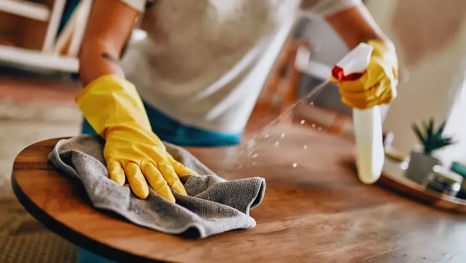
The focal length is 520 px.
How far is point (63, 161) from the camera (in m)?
0.747
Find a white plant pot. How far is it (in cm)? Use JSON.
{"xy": [420, 166], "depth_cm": 124.8}
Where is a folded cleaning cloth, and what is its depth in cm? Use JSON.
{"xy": [155, 210], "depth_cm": 70.6}
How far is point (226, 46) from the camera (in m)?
1.068
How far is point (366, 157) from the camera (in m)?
1.039
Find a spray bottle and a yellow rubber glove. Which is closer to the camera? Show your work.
Spray bottle: at (364, 117), depth: about 99.6 cm
Yellow rubber glove: at (130, 138), depth: about 80.9 cm
Depths: 80.9 < 99.6
Answer: yellow rubber glove
